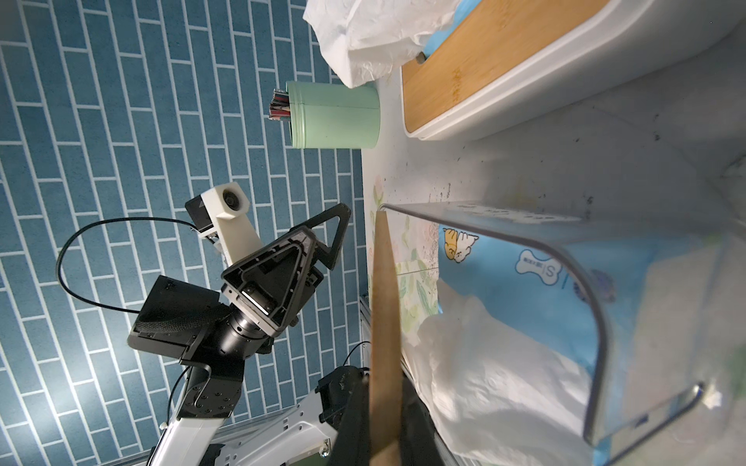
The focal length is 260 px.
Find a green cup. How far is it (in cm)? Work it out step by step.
Position in the image: (335, 113)
Endpoints: (291, 114), (379, 114)
Size in pixels = 379 − 291 = 88 px
Actual size ≈ 15.4 cm
Depth = focal length × actual size / size in pixels = 260 × 15.4 / 88 = 45.5 cm
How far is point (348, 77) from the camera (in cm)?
18.4
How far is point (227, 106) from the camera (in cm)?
56.9
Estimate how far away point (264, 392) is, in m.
0.713
